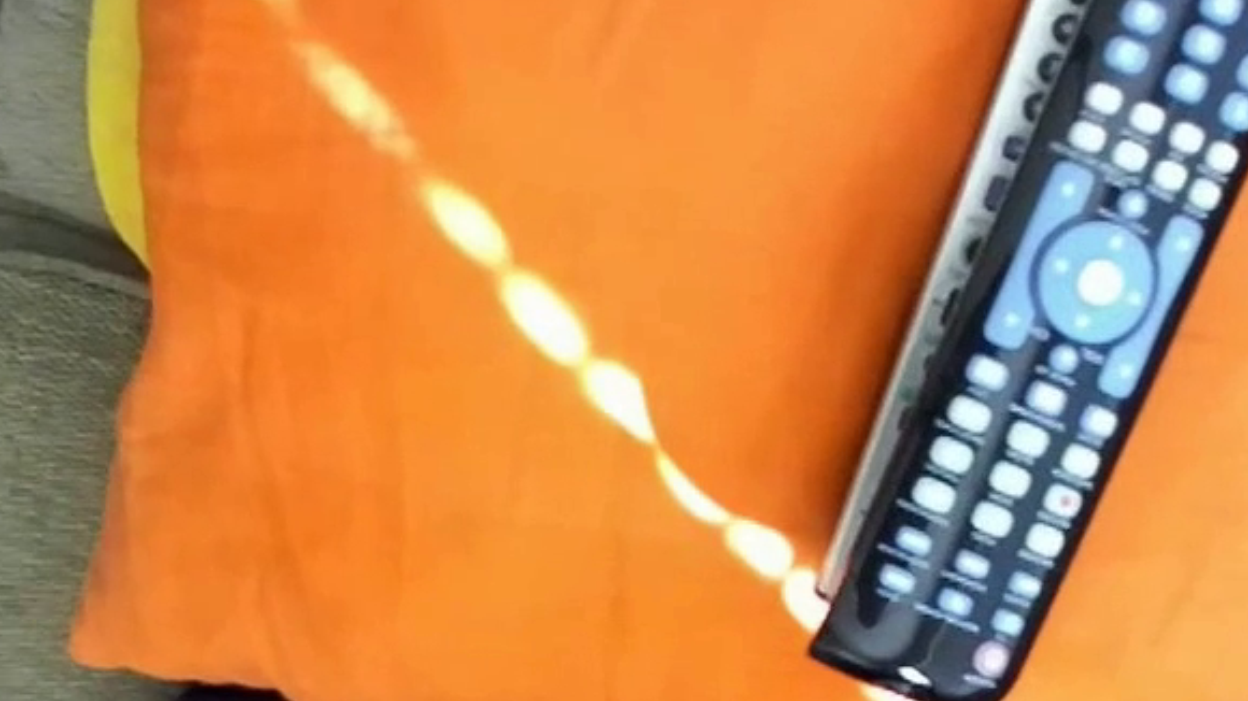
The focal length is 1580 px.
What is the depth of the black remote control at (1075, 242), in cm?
34.9
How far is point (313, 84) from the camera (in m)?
0.365
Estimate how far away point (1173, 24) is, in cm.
32.6
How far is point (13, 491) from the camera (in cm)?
60.4
